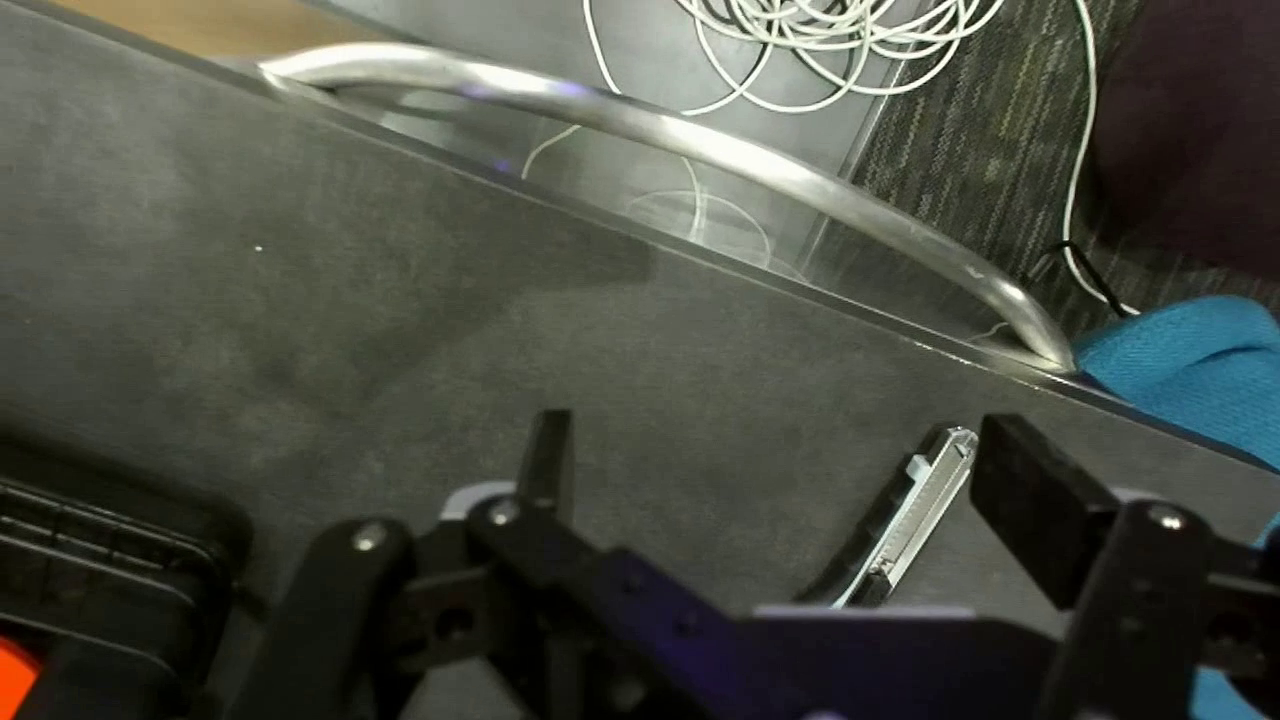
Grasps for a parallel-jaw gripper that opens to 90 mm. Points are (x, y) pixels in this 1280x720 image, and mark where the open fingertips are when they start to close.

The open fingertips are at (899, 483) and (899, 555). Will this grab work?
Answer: No

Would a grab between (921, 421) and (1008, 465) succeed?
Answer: No

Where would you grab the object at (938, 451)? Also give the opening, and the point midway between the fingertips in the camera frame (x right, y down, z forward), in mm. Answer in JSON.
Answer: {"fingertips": [[830, 520], [936, 561]], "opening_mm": 78, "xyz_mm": [150, 112, 453]}

